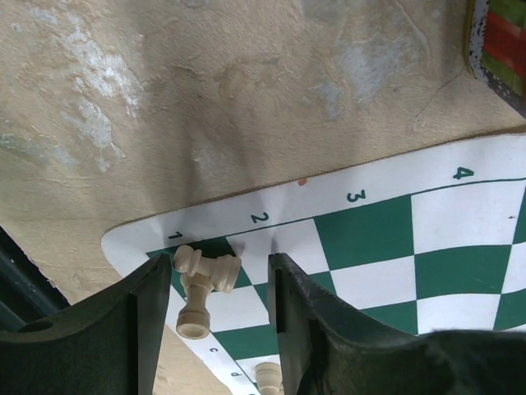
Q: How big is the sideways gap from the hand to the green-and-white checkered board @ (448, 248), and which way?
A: I'd say 9.6 cm to the right.
